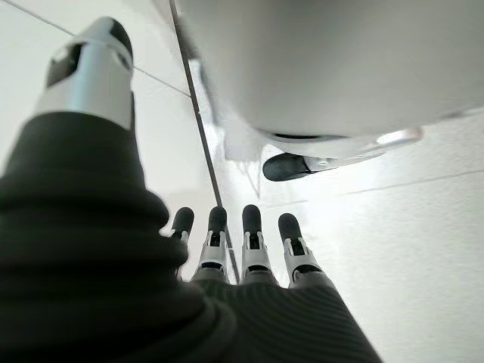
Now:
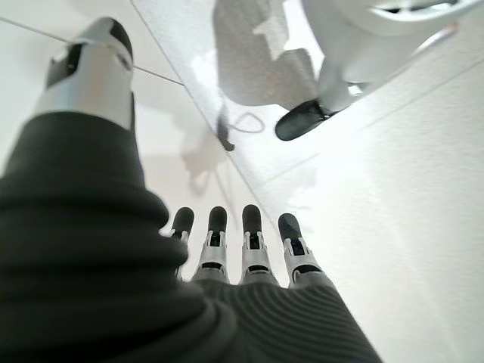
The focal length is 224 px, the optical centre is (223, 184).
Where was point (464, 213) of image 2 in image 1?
[416, 311]
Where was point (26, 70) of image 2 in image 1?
[15, 50]
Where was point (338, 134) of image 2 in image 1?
[319, 192]
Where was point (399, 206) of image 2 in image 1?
[355, 280]
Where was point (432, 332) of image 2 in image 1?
out of view
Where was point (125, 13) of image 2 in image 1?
[156, 19]
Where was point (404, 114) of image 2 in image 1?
[386, 195]
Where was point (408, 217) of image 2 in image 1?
[361, 294]
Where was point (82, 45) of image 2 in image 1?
on the gripper
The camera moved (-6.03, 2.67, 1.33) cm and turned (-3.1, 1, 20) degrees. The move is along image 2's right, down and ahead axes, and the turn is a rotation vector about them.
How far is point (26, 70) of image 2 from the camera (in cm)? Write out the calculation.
Same point in image 1: (15, 50)
Lens distortion: too large to triangulate
Depth by eye: about 15.4 cm
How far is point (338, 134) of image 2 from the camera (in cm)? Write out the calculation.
Same point in image 1: (319, 192)
Lens distortion: small
With the camera's turn undone = (319, 192) rotated by (3.1, -1, -20) degrees = (310, 148)
Shift in x = 310 - 338 = -28 px
Pixels from centre = 310 - 223 = 87 px
Depth = (focal length * move right - pixels from centre * move ahead) / shift = (224 * (-6.03) - 87 * 1.33) / (-28) = (-1350.72 - 115.71) / (-28) = -1466.43 / (-28) = 52.4 cm
